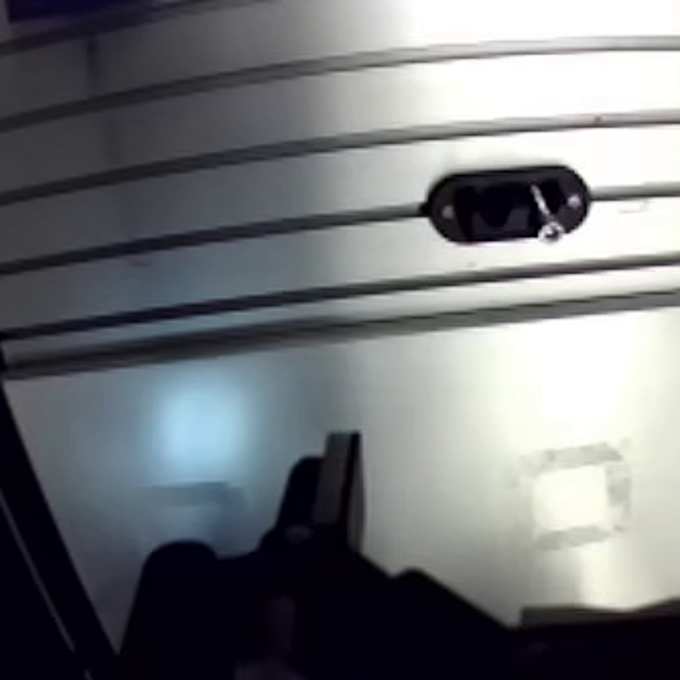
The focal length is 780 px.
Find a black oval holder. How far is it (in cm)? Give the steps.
Position in the image: (508, 206)
Edge pixels: (421, 209), (591, 200)
Apparent span = √((591 − 421)² + (209 − 200)²) = 170 px
Real span ≈ 10.9 cm
Depth = focal length × real span / apparent span = 780 × 10.9 / 170 = 50.0 cm
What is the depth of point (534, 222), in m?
0.472
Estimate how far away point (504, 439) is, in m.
0.568
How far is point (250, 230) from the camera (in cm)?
49.6
